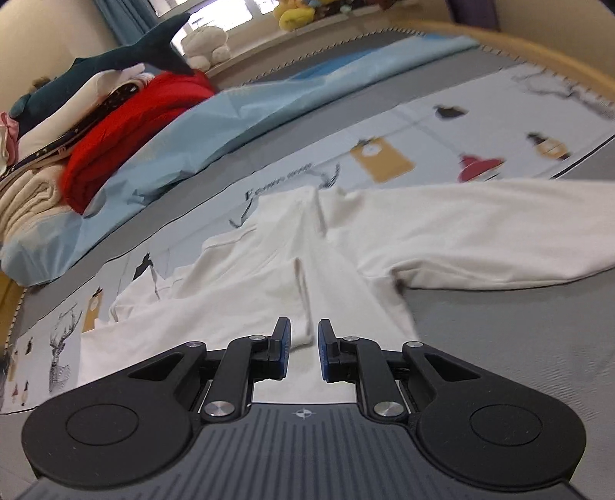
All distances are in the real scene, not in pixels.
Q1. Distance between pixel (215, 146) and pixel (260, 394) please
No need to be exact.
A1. 555 mm

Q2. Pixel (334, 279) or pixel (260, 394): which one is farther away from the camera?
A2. pixel (334, 279)

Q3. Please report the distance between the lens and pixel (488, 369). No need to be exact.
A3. 178 mm

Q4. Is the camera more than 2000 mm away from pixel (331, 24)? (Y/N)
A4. N

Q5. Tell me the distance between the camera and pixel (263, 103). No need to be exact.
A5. 599 mm

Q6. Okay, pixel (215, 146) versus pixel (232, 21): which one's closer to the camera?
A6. pixel (215, 146)

